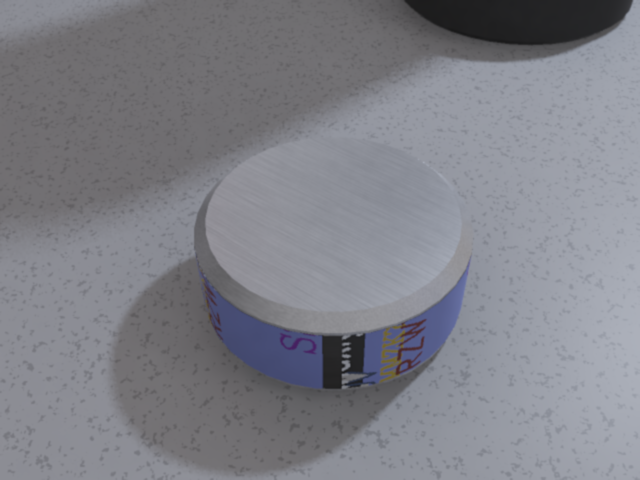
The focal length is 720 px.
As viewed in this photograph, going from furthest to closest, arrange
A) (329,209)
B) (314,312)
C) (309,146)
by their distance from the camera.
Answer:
(309,146) → (329,209) → (314,312)

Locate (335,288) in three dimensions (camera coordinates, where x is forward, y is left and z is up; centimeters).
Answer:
(19.5, -0.4, -1.3)

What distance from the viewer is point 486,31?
350 millimetres

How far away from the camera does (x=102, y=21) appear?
1.235ft

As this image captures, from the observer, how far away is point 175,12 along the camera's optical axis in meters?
0.38

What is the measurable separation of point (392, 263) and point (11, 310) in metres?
0.13

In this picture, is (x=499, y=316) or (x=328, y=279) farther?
(x=499, y=316)

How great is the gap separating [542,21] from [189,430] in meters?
0.25

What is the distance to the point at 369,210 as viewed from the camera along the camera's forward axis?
21.7cm

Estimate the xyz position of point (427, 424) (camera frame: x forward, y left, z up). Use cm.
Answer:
(20.5, -3.1, -5.3)

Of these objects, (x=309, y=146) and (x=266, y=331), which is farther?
(x=309, y=146)

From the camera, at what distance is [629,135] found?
11.85 inches

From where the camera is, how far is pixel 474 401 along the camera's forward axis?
0.21 m

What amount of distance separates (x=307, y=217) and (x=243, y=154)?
8.8 centimetres

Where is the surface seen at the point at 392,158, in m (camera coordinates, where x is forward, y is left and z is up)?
(0.235, -0.024, 0.027)

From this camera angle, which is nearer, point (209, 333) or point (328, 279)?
point (328, 279)

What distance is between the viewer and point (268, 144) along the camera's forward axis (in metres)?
0.30

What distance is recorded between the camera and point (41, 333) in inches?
9.04

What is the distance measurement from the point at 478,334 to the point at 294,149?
0.09 meters

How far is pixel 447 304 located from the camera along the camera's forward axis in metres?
0.20

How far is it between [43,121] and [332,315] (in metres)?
0.19

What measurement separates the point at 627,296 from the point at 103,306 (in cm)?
17.4

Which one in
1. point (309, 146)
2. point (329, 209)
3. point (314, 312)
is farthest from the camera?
point (309, 146)
